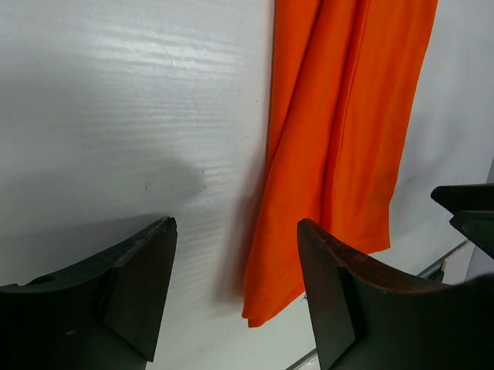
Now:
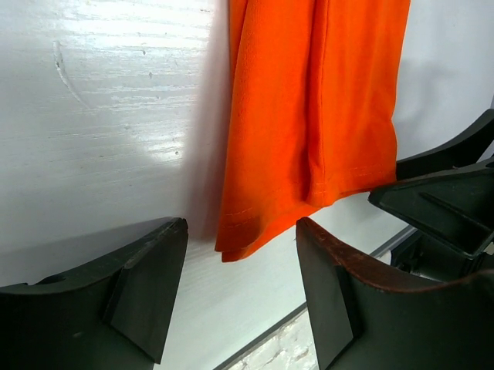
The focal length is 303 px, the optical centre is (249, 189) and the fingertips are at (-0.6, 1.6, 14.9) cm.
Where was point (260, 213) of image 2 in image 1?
[282, 277]
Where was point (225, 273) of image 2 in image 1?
[250, 337]
